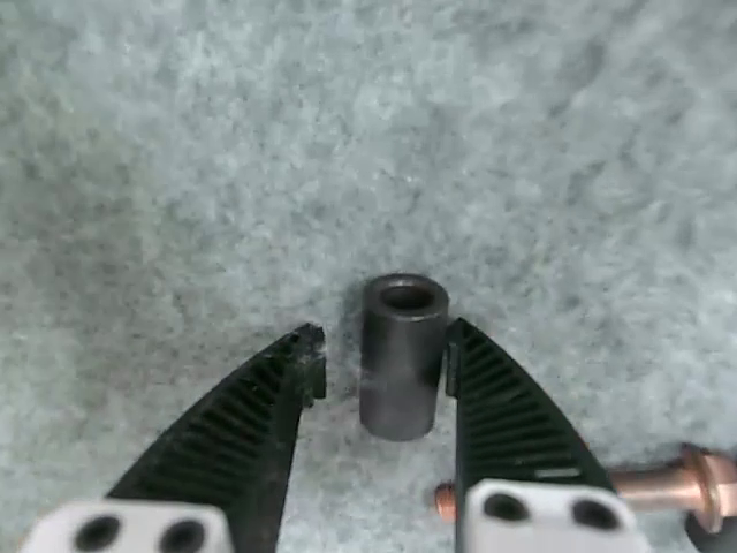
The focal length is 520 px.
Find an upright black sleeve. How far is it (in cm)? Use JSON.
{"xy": [402, 351], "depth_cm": 10.6}
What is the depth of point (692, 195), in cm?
10.2
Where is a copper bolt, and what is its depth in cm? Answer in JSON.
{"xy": [674, 485], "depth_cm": 12.9}
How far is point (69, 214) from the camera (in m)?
0.11
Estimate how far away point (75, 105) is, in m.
0.10
